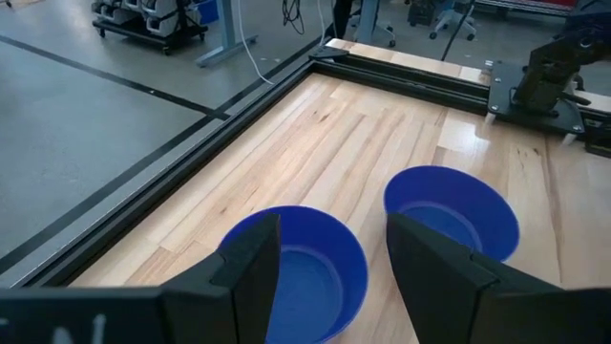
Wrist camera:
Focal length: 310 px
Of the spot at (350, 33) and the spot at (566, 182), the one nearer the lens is the spot at (566, 182).
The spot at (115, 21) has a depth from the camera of 268 cm.
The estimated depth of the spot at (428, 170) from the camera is 32 cm.
